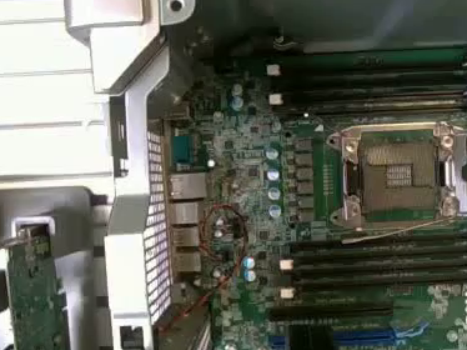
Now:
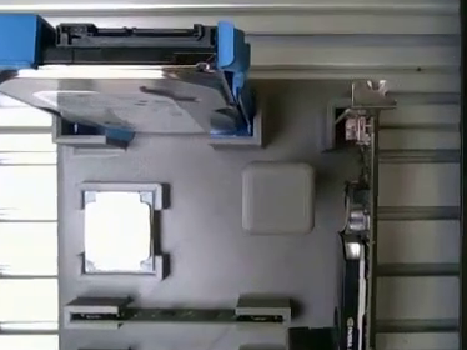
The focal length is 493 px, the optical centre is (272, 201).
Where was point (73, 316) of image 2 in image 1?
out of view
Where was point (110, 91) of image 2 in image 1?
out of view
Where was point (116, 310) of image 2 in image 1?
out of view
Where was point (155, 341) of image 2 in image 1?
out of view
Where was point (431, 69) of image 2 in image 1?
hidden
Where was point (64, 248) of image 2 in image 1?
out of view
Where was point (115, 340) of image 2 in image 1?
out of view
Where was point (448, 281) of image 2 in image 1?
out of view
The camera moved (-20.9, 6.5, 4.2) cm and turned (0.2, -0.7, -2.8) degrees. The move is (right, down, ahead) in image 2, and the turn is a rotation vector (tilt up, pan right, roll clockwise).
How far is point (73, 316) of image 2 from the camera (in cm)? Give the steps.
Match in image 1: out of view, so can't triangulate
Depth by eye ≈ 31.3 cm
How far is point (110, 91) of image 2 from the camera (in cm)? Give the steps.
Match in image 1: out of view, so can't triangulate
Depth by eye ≈ 20.8 cm
